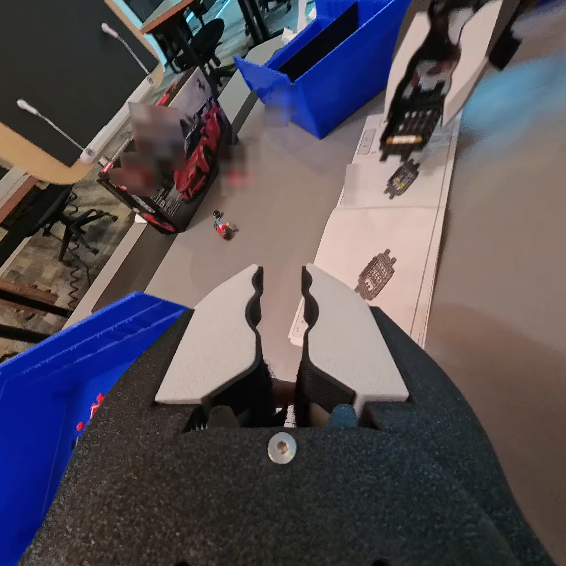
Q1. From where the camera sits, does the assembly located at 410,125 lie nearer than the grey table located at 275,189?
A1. Yes

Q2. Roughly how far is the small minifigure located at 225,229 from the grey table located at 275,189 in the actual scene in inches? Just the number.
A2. 4.3

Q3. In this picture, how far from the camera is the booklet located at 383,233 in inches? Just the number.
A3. 11.0

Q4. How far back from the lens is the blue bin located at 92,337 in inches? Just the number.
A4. 11.0

